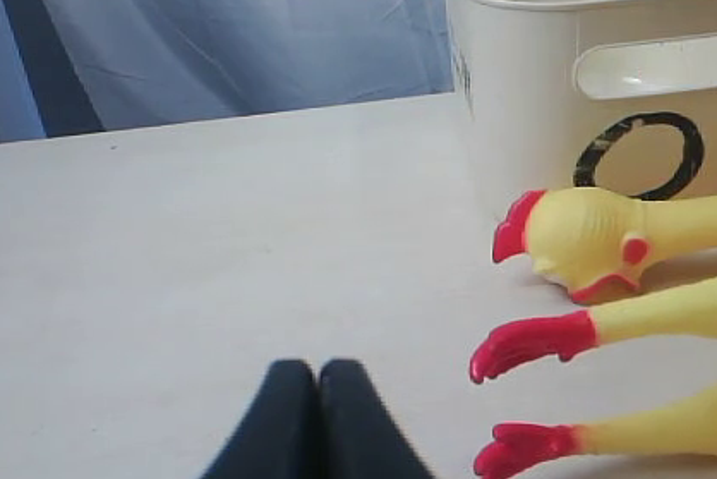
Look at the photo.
1. By how much, and which way, is the red feet @ (536, 335) off to the side of the gripper, in centimeters? Digits only. Use signs: + is left.
-7.8
2. Would the red feet @ (536, 335) remain out ahead of the end effector after it moves 40 centimetres forward? (Y/N)
N
